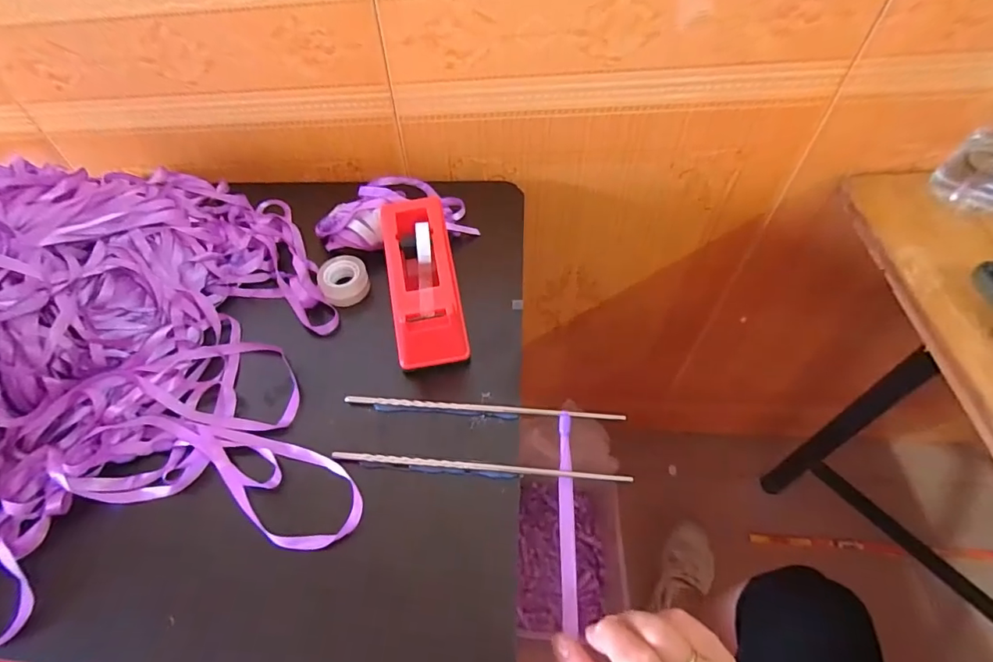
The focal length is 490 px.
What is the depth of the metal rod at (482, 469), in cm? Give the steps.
Opposite edges: (331, 455), (634, 481)
Physical size ≈ 23.0 cm
Apparent size = √((634 − 331)² + (481 − 455)²) = 304 px
Distance = focal length × physical size ÷ apparent size = 490 × 23.0 ÷ 304 = 37.1 cm
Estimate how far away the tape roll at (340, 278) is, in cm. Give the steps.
Opposite edges: (317, 280), (369, 280)
Physical size ≈ 5.3 cm
Apparent size = 369 − 317 = 52 px
Distance = focal length × physical size ÷ apparent size = 490 × 5.3 ÷ 52 = 49.9 cm
